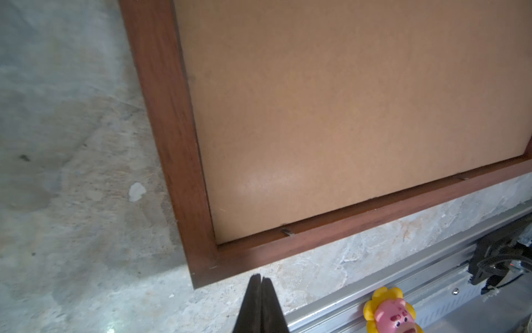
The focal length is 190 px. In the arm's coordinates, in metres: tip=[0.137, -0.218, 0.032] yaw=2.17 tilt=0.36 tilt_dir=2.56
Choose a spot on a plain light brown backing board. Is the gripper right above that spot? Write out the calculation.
Plain light brown backing board: pixel (352, 101)
Spot straight below the gripper: (249, 263)
Error right in the image ≈ 0.057 m
Error up in the image ≈ 0.081 m
Image right, in the arm's axes = (cos(yaw), sin(yaw)) = (cos(2.17), sin(2.17)) = (-0.564, 0.826)
Image up, in the arm's axes = (-sin(yaw), cos(yaw)) = (-0.826, -0.564)
Move = error right · image right + error up · image up = 0.057 · (-0.564, 0.826) + 0.081 · (-0.826, -0.564) = (-0.099, 0.001) m
Goal = tip + move = (0.137, -0.218) + (-0.099, 0.001) = (0.038, -0.217) m
Distance to move = √((-0.099)² + 0.001²) = 0.099 m
Lined up (within 0.02 m)? 0.099 ≥ 0.02, so no
